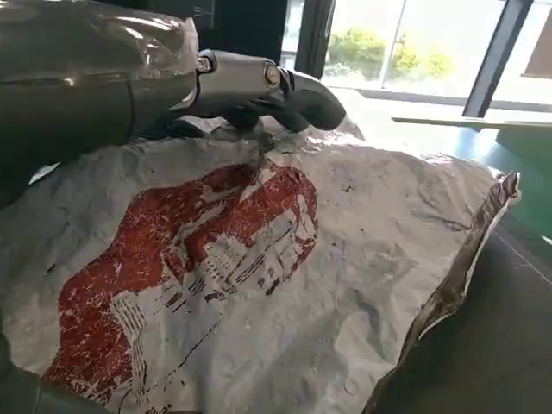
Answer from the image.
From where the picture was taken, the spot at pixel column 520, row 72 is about 8.3 feet away.
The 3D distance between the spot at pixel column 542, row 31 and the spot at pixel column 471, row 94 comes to 1.8 feet.
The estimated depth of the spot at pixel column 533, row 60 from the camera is 8.1 feet.
